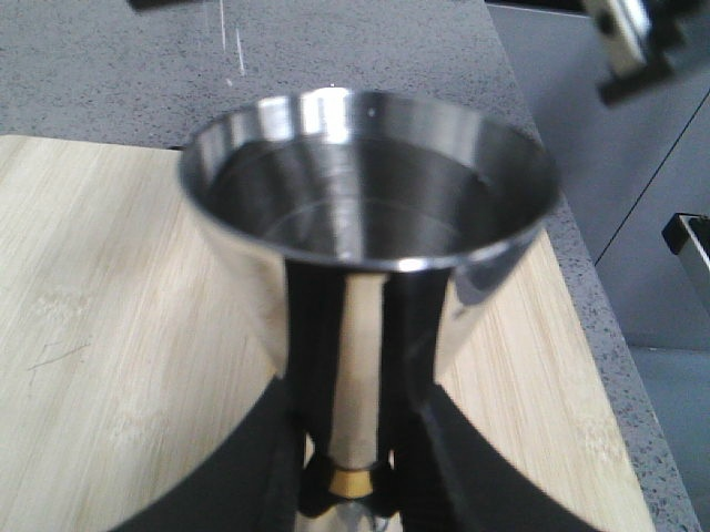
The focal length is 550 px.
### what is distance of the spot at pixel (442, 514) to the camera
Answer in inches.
Roughly 2.6in from the viewpoint.

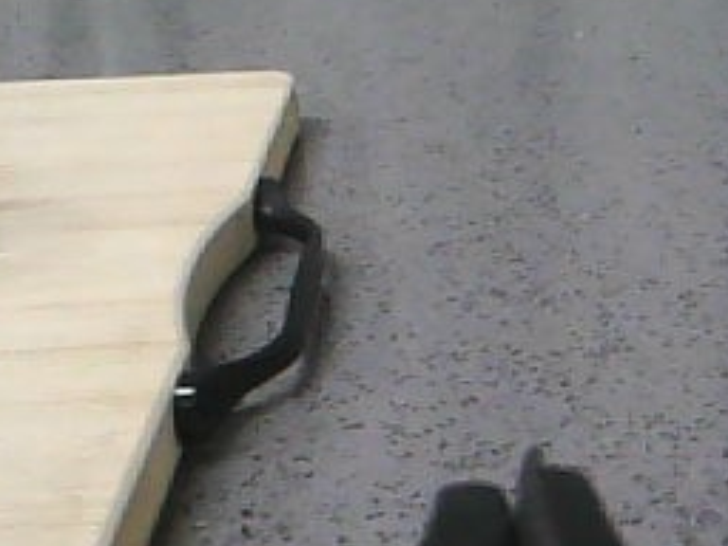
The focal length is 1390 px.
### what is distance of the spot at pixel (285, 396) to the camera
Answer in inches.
Roughly 12.2in from the viewpoint.

